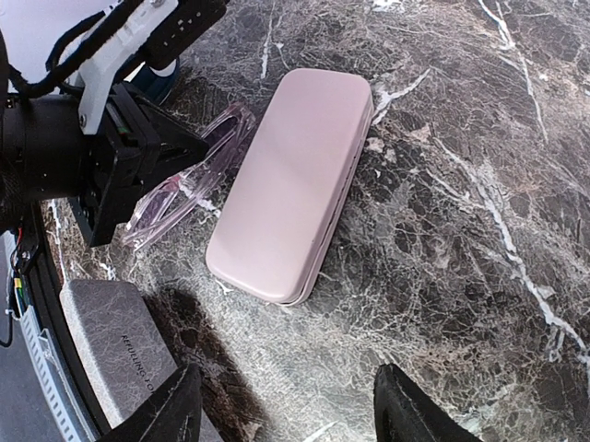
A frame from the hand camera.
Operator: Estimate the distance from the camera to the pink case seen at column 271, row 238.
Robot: 19.1 cm
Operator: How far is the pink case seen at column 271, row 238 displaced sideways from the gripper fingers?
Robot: left 1.0 cm
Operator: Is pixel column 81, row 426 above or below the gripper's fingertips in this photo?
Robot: below
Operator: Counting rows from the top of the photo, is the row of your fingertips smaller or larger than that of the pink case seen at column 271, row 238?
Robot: larger
